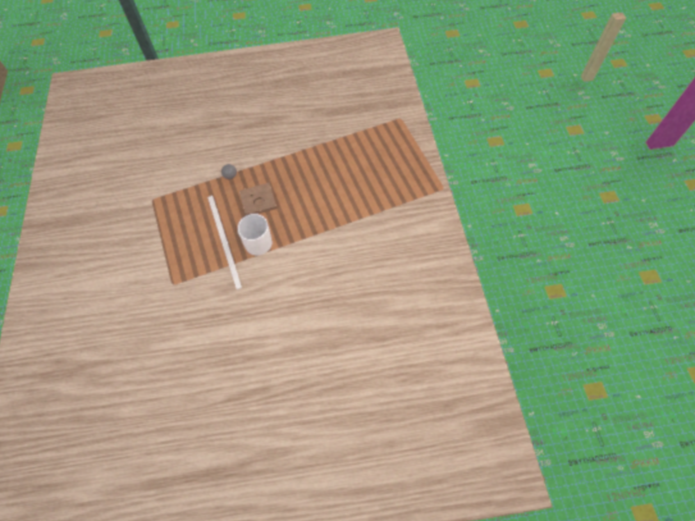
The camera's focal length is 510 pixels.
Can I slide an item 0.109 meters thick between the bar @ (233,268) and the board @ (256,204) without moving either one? Nope.
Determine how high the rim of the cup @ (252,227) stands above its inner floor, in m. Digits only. 0.067
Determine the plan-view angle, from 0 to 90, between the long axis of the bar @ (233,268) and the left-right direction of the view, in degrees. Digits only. 68
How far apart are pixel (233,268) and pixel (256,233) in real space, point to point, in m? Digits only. 0.093
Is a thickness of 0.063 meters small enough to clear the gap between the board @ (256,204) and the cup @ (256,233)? Nope.
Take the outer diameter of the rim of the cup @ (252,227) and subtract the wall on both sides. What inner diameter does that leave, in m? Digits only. 0.058
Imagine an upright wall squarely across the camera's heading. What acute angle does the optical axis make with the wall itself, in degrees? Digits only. 26
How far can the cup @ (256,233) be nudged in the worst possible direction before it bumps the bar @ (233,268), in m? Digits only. 0.033
